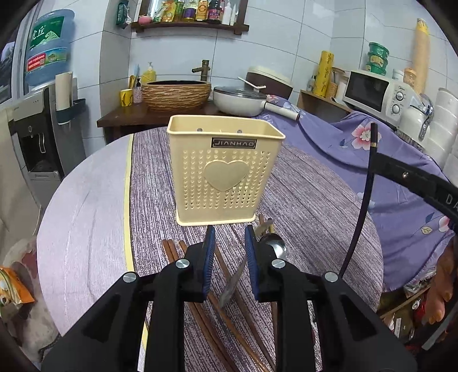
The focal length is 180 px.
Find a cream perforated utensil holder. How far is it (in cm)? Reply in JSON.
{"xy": [223, 158], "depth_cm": 20.5}
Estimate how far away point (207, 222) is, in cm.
27.5
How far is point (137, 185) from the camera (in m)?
0.327
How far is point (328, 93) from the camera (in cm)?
97.5
